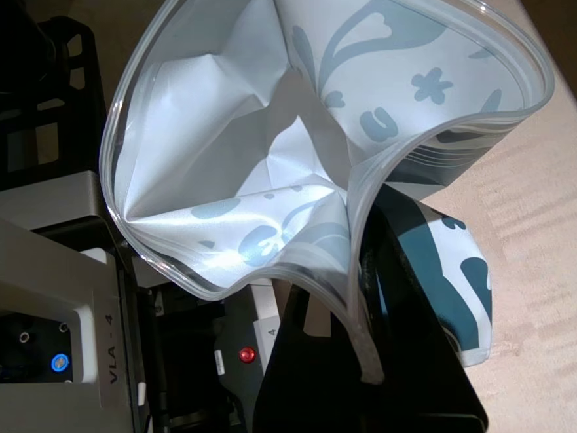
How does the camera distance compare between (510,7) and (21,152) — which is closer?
(510,7)

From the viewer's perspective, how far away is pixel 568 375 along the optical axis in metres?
0.202

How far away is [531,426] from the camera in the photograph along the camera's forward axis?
0.197 metres

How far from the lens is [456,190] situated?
24.5cm

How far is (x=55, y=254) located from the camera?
1.100ft

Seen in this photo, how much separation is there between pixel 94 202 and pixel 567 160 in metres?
0.406

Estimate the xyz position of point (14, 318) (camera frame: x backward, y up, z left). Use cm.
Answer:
(-42.0, -9.8, 26.4)

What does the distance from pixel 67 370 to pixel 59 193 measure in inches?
6.77

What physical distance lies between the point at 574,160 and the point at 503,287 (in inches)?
3.58

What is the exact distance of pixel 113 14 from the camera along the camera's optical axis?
54.13 inches

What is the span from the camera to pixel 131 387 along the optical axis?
0.388m

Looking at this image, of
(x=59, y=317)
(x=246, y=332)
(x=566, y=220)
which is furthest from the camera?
(x=246, y=332)

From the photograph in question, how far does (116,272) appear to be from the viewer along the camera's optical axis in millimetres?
427

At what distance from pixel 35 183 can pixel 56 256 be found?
15.8cm

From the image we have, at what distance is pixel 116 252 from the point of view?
1.443ft

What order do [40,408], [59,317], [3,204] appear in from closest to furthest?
[40,408], [59,317], [3,204]

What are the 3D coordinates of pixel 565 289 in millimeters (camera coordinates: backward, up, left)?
(-216, -39, -148)

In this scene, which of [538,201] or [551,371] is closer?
[551,371]

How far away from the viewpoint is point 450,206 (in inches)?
9.52

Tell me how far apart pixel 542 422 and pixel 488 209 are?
0.370ft

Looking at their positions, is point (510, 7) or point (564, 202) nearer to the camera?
point (564, 202)

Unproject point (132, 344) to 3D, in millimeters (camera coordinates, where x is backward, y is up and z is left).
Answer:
(-415, -124, 150)

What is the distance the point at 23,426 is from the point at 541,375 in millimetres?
288
